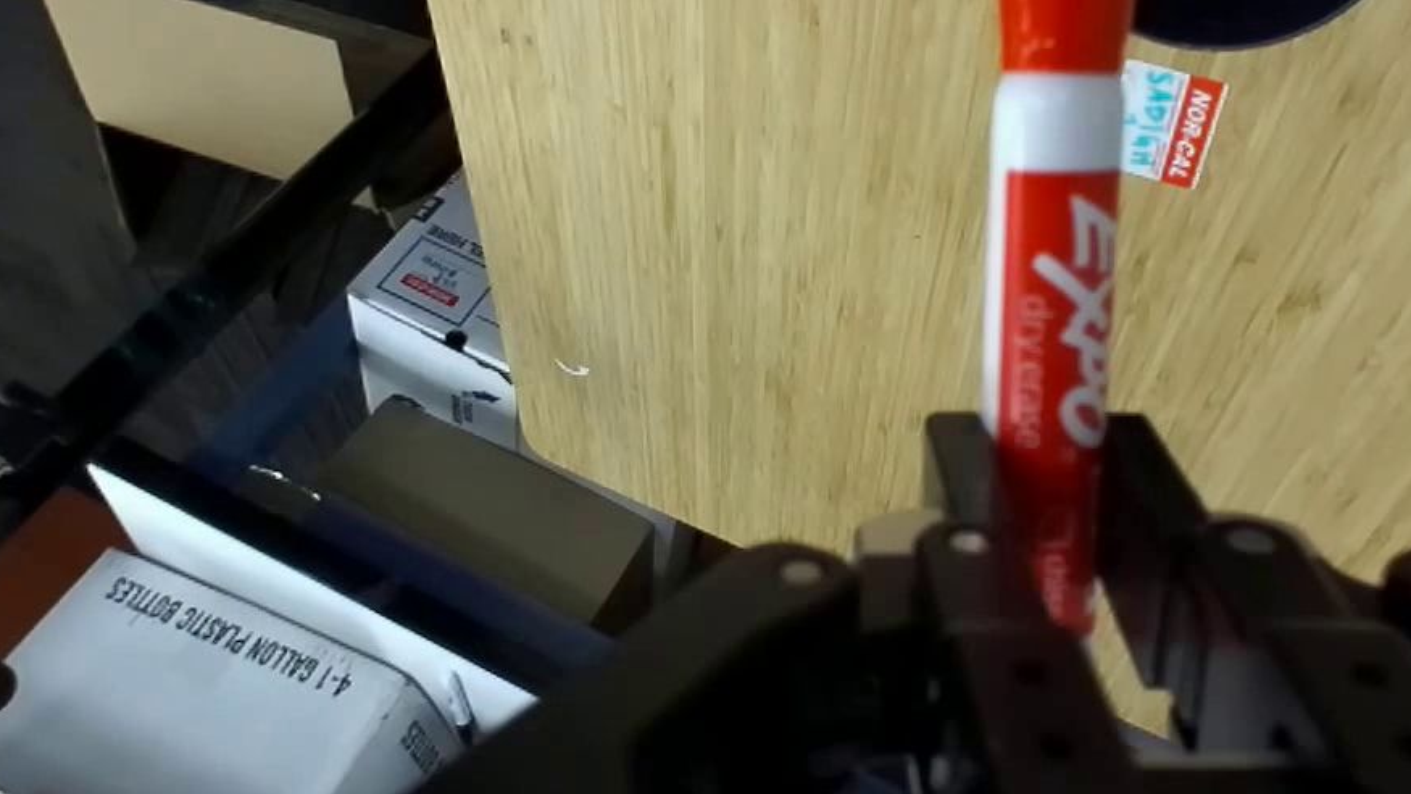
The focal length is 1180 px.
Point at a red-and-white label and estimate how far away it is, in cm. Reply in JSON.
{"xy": [1060, 202], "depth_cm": 14.4}
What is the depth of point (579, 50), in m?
0.552
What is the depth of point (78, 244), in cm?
257.2
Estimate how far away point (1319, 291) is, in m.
0.476
